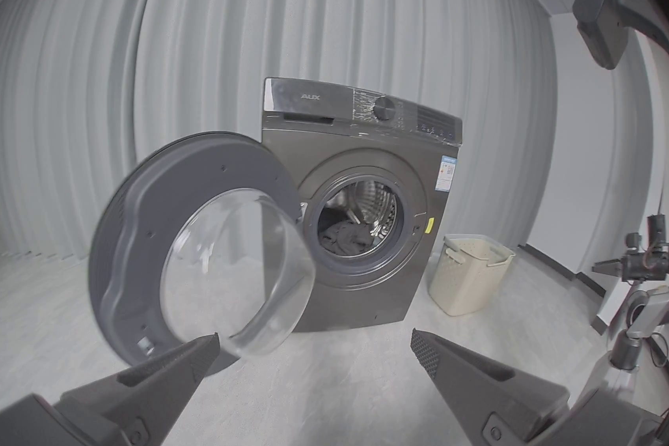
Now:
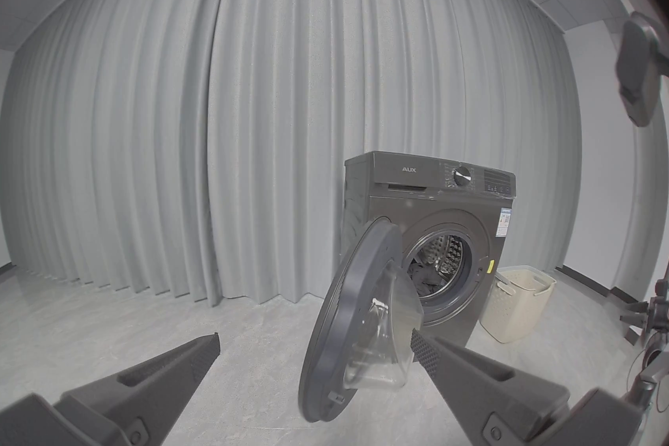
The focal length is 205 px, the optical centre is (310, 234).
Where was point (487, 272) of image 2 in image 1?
[426, 231]
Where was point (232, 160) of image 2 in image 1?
[161, 113]
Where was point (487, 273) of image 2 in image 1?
[426, 233]
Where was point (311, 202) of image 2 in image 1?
hidden
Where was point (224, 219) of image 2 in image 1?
hidden
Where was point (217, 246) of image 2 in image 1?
hidden
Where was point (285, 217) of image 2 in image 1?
hidden
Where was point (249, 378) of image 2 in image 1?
hidden
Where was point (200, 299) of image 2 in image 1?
hidden
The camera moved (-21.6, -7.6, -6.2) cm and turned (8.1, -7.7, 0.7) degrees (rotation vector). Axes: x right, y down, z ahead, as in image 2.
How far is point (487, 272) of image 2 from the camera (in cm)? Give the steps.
Same point in image 1: (426, 231)
Lens distortion: too large to triangulate
Depth by eye: about 63.3 cm
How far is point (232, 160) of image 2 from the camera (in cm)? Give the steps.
Same point in image 1: (161, 113)
Lens distortion: too large to triangulate
Depth by eye: about 101.8 cm
